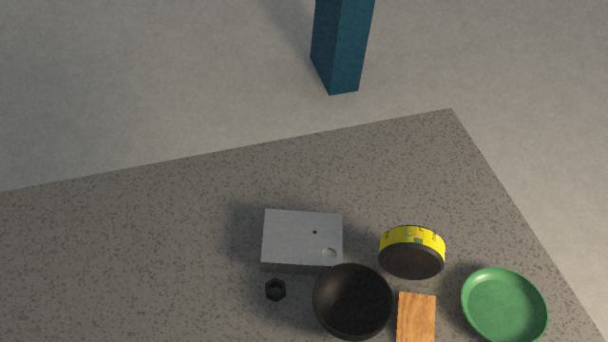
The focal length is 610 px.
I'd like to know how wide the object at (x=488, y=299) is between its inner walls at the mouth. ~11.0cm.
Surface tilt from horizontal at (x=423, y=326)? ~19°.
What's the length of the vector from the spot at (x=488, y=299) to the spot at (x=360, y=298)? ~17.2cm.
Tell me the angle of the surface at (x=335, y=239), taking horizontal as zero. ~0°.
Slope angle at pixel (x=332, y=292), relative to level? ~40°.
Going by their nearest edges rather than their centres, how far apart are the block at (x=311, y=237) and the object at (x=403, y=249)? ~4.7cm.
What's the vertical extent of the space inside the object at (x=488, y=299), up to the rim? ~1.3cm.
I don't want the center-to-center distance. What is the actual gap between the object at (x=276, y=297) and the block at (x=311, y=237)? ~1.5cm.
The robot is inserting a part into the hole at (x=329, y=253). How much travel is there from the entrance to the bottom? ~0.5cm.
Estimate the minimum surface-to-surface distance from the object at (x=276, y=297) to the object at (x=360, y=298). ~3.9cm.
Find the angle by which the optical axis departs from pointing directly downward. ~40°.
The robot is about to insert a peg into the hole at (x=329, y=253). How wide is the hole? ~2.0cm.
